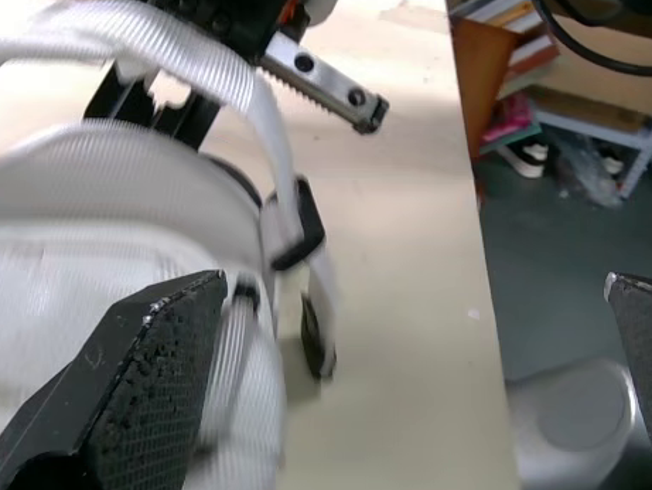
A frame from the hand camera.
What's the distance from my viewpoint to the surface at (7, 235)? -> 0.111m
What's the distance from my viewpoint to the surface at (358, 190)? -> 0.249m
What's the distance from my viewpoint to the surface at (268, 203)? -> 0.145m
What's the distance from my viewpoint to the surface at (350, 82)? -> 0.171m
